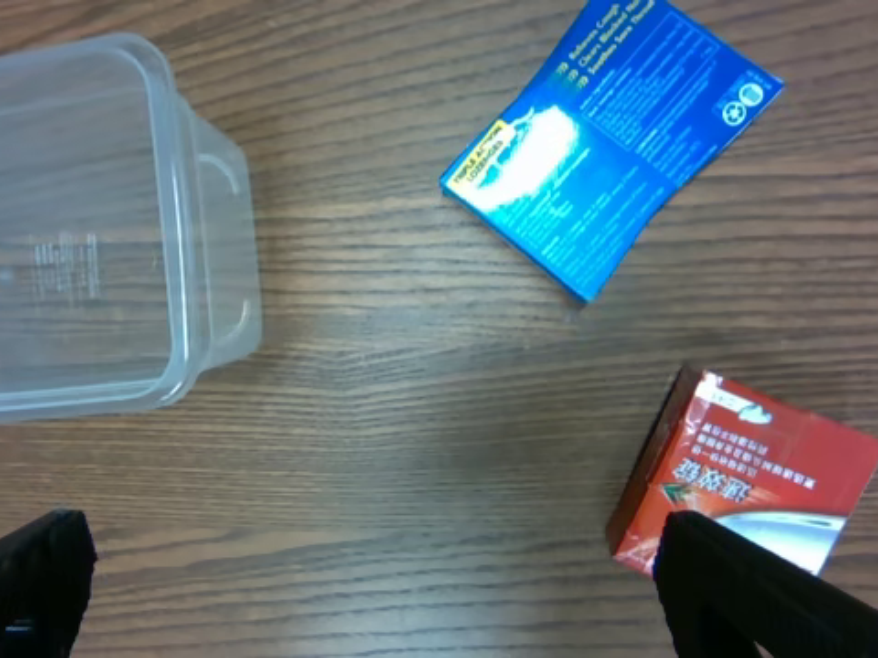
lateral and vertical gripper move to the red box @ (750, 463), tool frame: right by 0.148 m; down by 0.071 m
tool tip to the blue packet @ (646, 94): 0.220 m
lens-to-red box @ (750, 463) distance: 0.227 m
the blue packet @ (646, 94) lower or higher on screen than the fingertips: higher
